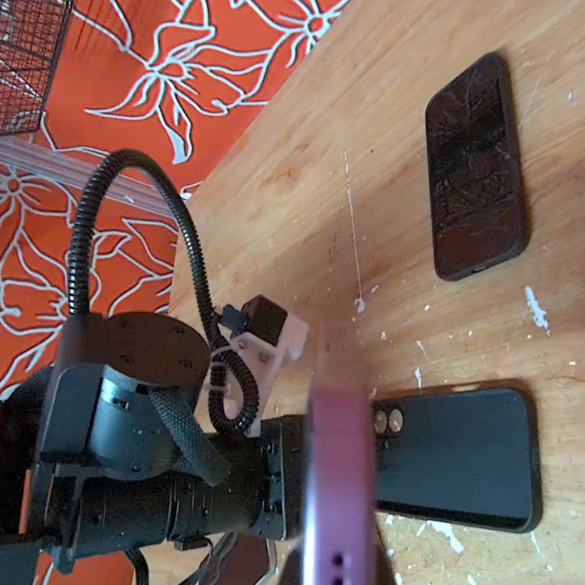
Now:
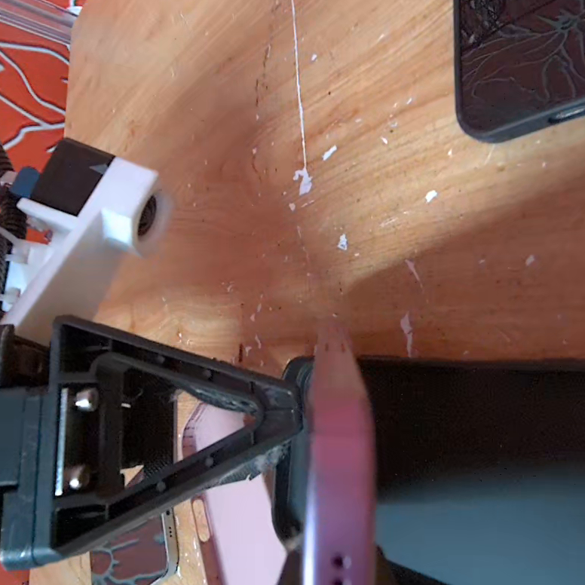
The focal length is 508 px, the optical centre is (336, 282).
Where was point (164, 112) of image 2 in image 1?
[263, 267]
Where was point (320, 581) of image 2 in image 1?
moved
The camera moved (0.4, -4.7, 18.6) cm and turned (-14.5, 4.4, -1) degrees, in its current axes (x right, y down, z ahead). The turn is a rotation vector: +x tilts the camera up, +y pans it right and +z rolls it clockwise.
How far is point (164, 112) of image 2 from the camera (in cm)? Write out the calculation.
In image 1: (263, 267)
Lens distortion: small, but non-square pixels can throw off triangulation
Depth by eye ≈ 41.3 cm
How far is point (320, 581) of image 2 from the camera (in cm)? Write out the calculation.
In image 1: it moved, so can't triangulate
Depth by eye ≈ 6.2 cm
